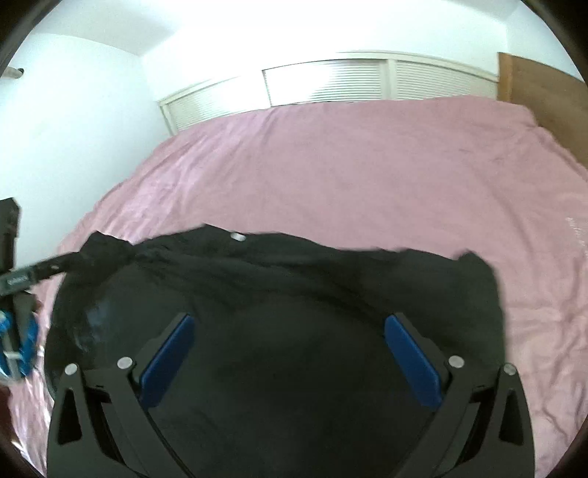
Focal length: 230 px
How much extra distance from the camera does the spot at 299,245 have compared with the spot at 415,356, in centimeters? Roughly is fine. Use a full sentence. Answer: Measured from the camera, the spot at 299,245 sits behind the spot at 415,356 by 18 centimeters.
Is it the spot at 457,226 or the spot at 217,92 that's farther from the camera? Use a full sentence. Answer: Of the two, the spot at 457,226 and the spot at 217,92, the farther is the spot at 217,92.
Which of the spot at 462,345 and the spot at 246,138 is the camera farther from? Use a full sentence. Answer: Of the spot at 462,345 and the spot at 246,138, the one sitting further away is the spot at 246,138.
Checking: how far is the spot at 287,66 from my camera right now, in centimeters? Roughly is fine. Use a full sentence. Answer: The range from the camera to the spot at 287,66 is 103 centimeters.
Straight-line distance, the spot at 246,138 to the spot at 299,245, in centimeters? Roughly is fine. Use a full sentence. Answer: A straight line from the spot at 246,138 to the spot at 299,245 would be 55 centimeters long.
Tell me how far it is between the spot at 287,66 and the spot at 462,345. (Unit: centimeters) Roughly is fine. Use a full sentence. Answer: Measured in 3D, the distance from the spot at 287,66 to the spot at 462,345 is 148 centimeters.
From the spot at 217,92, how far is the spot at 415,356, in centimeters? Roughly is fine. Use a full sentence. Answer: From the spot at 217,92 to the spot at 415,356 it is 167 centimeters.
